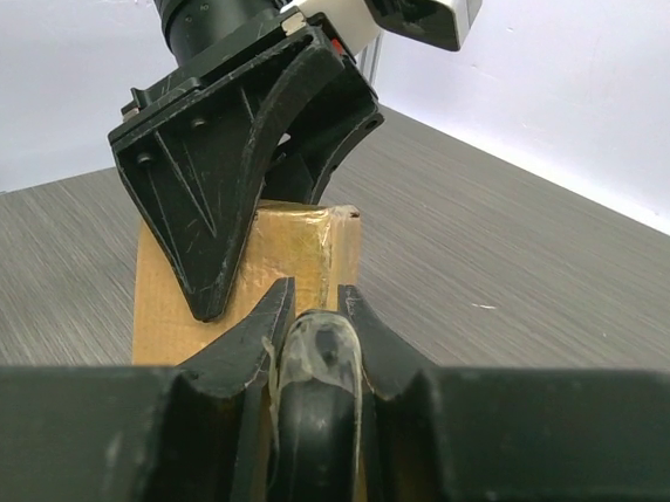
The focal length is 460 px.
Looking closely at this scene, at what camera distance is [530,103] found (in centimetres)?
69.5

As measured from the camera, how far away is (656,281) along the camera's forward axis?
0.508 meters

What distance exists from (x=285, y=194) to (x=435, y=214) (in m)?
0.354

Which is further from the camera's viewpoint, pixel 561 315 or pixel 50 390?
pixel 561 315

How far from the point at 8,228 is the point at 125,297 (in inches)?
6.42

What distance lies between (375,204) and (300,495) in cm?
50.1

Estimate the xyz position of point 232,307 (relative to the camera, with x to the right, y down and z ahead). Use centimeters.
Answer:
(-4.3, 2.4, 19.3)

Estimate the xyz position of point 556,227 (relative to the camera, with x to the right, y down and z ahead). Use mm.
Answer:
(275, -29, 572)

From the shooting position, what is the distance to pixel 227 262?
18.3cm

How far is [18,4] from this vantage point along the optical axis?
46.4 centimetres

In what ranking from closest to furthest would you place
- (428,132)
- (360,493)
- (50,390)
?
(50,390) → (360,493) → (428,132)

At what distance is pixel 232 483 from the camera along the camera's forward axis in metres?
0.059

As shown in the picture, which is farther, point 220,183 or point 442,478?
point 220,183

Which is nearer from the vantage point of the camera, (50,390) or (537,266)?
(50,390)

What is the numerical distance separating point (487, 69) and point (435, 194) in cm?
26.9

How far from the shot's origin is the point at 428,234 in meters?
0.525

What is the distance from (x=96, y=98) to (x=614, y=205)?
0.723 metres

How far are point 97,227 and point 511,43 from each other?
62.3 centimetres

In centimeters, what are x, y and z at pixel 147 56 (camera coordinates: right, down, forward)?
(-24.5, -25.3, 58.3)

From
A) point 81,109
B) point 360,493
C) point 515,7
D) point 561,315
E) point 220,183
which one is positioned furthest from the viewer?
point 515,7

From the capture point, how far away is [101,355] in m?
0.340

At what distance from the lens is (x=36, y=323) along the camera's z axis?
0.354m

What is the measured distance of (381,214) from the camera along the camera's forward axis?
545 millimetres
